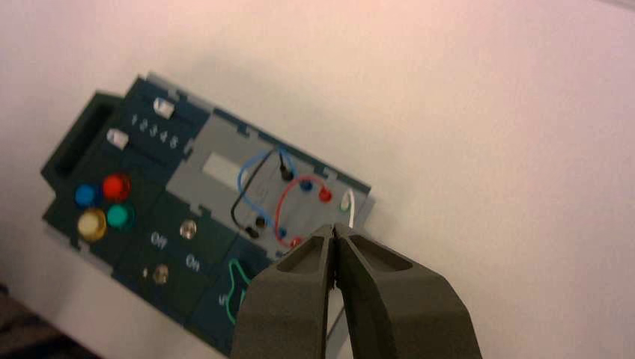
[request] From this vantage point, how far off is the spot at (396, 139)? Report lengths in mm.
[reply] ~429 millimetres
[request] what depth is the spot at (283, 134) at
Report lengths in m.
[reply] ~0.445 metres
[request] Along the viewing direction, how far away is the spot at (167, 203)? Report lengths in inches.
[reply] ~13.7 inches
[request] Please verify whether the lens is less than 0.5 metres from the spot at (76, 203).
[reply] Yep
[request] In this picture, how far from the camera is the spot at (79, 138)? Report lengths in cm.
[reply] ~37.8 centimetres
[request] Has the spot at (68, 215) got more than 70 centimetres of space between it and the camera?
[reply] Nope
